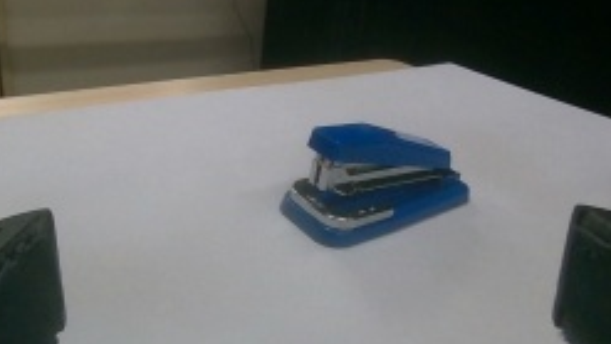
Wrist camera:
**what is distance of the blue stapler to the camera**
It's about 340 millimetres away.

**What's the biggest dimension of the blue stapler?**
110 millimetres.

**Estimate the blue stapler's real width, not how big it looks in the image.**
Maybe 69 millimetres.

